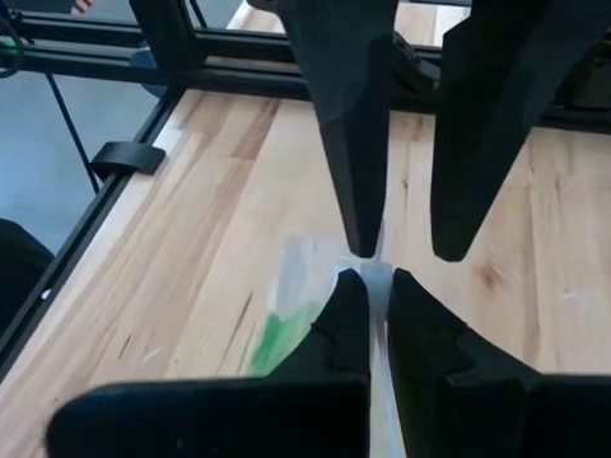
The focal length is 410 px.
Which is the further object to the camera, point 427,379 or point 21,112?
point 21,112

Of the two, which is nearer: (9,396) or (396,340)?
(396,340)

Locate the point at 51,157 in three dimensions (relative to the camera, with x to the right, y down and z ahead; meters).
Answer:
(-0.888, -0.253, 1.517)

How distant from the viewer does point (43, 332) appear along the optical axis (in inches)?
11.00

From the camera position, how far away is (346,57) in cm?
8.9

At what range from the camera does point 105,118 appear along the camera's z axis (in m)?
1.52

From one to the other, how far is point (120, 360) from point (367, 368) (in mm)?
242

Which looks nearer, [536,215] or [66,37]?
[536,215]

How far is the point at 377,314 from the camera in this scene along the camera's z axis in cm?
9.1

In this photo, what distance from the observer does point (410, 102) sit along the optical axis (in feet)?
1.18

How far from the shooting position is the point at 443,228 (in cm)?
11.3

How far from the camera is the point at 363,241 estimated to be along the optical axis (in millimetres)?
106

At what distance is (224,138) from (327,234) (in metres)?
0.14

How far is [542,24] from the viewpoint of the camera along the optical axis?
3.43 inches

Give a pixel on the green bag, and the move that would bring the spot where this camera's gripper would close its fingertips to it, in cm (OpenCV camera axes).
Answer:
[295,275], offset (-2.5, 1.4, 17.6)

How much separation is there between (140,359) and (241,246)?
96 mm

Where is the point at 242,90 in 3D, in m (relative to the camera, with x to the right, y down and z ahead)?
(-0.059, -0.132, 0.400)

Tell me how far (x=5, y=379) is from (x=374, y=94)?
28.8cm
